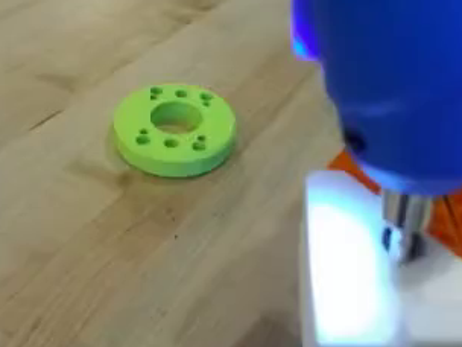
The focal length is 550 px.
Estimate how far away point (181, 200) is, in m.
0.369
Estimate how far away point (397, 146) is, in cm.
10.5
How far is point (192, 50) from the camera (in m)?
0.512
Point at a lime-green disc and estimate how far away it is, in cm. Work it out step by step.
Pixel: (174, 124)
Edges: (114, 130), (234, 130)
Apparent size = 234 - 114 = 120 px
Physical size ≈ 8.3 cm
Depth = focal length · physical size / apparent size = 550 · 8.3 / 120 = 38.0 cm
